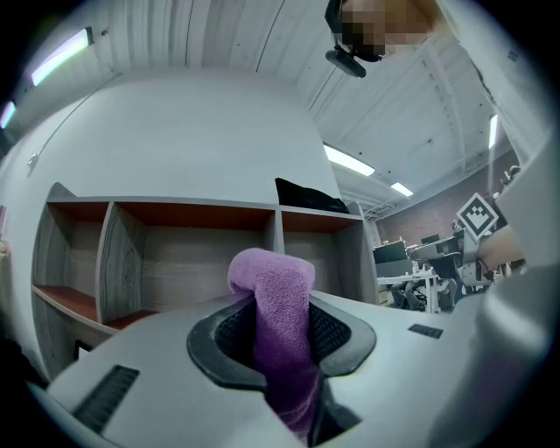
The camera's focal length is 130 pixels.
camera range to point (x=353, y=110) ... 1.308 meters
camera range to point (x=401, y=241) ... 1.657 meters
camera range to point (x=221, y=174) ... 0.376 meters
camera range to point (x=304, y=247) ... 0.391 meters
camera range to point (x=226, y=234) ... 0.323 meters
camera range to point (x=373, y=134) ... 1.622 meters
